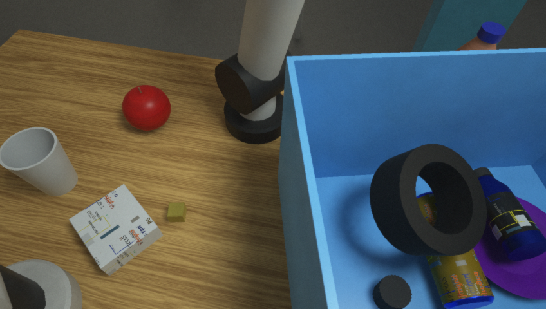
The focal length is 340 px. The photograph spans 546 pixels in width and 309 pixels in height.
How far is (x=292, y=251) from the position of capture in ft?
1.161

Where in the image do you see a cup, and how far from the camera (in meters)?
(31, 151), 0.452 meters

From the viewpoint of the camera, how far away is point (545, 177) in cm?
49.6

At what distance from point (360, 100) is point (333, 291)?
0.753 feet

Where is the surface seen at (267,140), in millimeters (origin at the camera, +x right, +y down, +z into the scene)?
(-9, -23, 525)

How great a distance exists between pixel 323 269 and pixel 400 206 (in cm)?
15.5

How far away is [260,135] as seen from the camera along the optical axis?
0.511 m

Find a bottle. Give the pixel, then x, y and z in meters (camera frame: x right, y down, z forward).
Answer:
(510, 219), at (0.282, 0.078, 0.399)

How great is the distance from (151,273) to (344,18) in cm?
231.1

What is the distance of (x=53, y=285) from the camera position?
369 millimetres

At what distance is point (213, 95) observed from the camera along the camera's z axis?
1.948ft

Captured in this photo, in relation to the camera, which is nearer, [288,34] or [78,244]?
[288,34]

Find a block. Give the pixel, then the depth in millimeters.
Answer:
(176, 212), 439 millimeters

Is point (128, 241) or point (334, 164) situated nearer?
point (128, 241)

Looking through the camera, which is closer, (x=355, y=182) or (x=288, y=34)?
(x=288, y=34)

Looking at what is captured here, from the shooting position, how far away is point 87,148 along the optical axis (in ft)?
1.707

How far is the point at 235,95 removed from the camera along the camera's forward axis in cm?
46.8

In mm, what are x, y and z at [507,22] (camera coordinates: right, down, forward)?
(1041, -587, 1487)

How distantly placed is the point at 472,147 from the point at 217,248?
1.227 ft

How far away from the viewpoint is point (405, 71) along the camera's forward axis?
340mm
